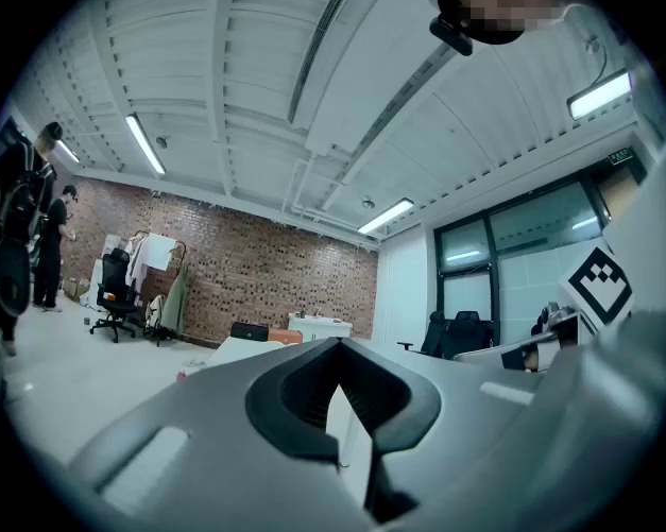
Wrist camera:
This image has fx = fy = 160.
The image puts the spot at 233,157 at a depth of 6.4 feet.
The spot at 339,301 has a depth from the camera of 10.3 feet.
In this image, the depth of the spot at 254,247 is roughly 8.7 feet.
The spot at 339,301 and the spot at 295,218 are 6.1 feet apart.
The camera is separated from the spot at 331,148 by 5.6 feet.
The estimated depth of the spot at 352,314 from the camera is 10.5 feet.
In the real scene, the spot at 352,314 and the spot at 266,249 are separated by 6.9 feet, point to point.
